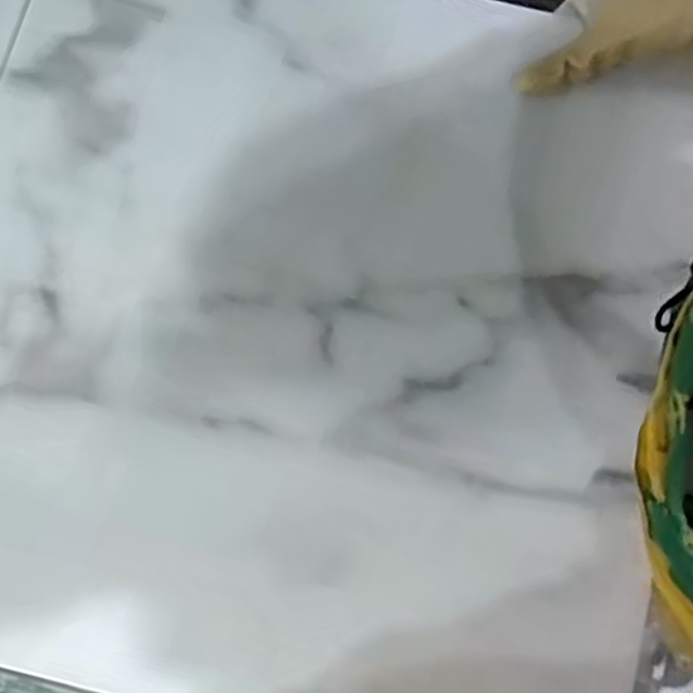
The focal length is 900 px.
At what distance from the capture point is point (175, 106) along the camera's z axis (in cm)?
57.0

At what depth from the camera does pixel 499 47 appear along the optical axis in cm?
55.4

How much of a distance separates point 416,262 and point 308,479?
0.141 m

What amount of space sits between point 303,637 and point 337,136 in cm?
29.2

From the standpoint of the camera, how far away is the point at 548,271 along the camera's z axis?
1.736ft

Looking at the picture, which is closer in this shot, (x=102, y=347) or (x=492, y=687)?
(x=492, y=687)

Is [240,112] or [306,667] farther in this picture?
[240,112]

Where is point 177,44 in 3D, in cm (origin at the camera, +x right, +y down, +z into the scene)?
(-10.6, -19.4, 57.7)

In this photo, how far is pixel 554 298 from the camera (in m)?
0.529

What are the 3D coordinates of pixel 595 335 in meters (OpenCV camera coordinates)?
(0.149, -0.007, 0.525)

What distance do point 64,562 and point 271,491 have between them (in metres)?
0.116

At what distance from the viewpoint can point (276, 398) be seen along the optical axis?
536 millimetres

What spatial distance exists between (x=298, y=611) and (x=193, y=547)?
0.225ft

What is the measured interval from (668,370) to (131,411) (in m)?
0.300

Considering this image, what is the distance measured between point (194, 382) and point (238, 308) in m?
0.050

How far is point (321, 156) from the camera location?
1.815ft

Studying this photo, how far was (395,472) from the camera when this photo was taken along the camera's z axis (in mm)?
524

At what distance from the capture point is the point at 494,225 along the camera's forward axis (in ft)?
1.750

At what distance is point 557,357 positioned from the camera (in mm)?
525

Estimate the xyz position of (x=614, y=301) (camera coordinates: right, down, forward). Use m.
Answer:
(0.161, -0.027, 0.524)
